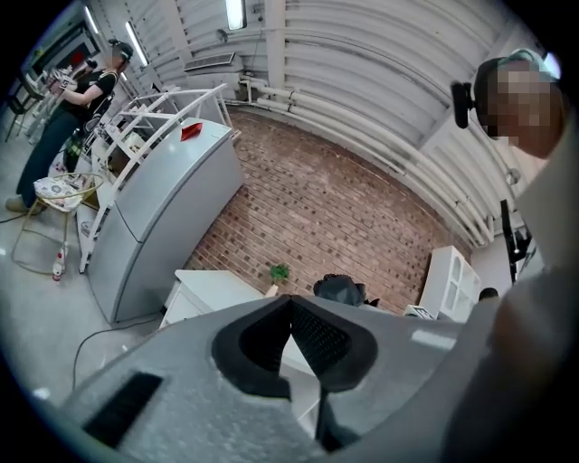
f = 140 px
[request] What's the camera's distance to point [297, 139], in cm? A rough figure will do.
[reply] 149
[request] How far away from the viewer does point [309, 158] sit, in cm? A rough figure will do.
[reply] 141
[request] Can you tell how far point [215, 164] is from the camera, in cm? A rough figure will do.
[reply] 78
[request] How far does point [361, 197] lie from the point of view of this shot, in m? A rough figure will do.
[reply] 1.30
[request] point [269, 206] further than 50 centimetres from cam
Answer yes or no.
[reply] Yes.
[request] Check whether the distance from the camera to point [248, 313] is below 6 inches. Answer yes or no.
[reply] Yes.
